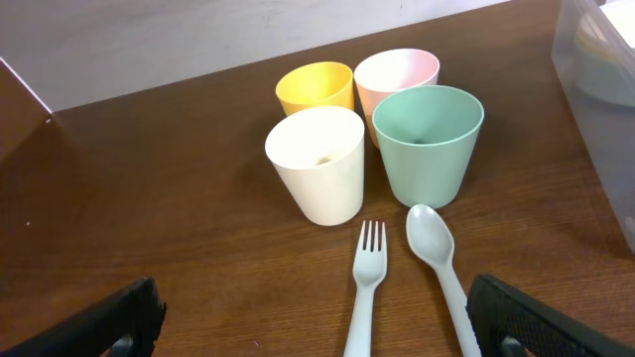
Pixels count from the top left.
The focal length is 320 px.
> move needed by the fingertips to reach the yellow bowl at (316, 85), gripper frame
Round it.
Left 0 centimeters, up 1 centimeter, forward 28 centimeters
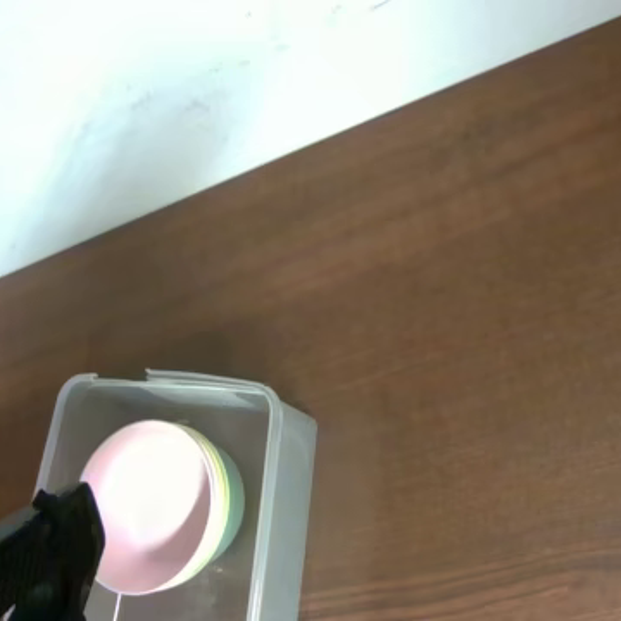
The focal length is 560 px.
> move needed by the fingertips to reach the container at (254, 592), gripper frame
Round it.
Left 7 centimeters, down 24 centimeters, forward 17 centimeters
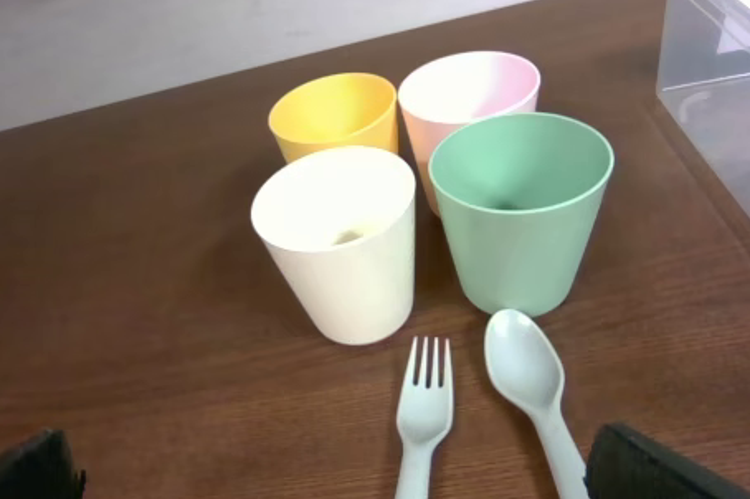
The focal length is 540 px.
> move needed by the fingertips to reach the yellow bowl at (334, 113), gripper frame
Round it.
Left 0 centimeters, up 1 centimeter, forward 29 centimeters
